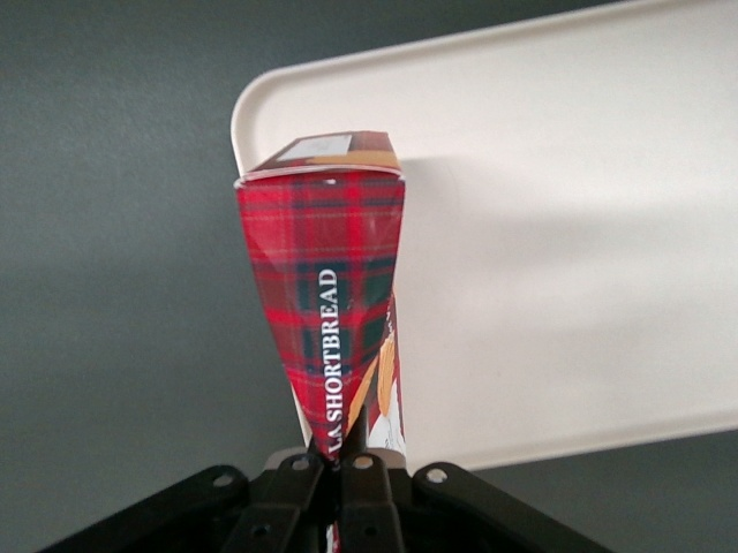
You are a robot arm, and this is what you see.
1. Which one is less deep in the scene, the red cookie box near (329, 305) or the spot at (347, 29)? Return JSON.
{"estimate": "red cookie box near (329, 305)"}
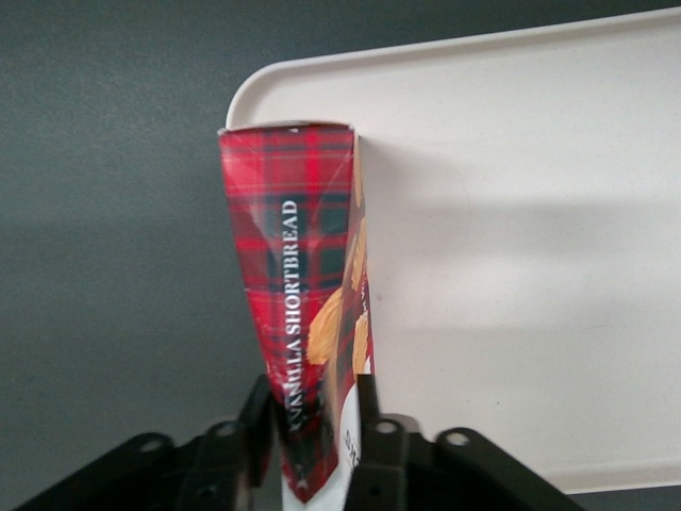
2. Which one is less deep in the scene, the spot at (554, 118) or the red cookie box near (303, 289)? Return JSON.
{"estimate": "red cookie box near (303, 289)"}
